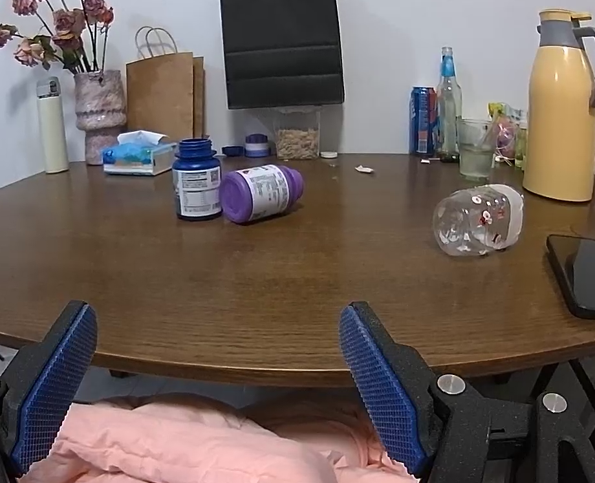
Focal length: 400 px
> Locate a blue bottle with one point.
(197, 180)
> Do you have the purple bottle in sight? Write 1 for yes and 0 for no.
1
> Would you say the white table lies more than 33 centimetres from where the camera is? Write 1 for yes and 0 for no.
I don't see a white table.
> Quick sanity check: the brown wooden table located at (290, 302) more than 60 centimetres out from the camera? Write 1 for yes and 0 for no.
0
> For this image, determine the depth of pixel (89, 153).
88.0 centimetres.
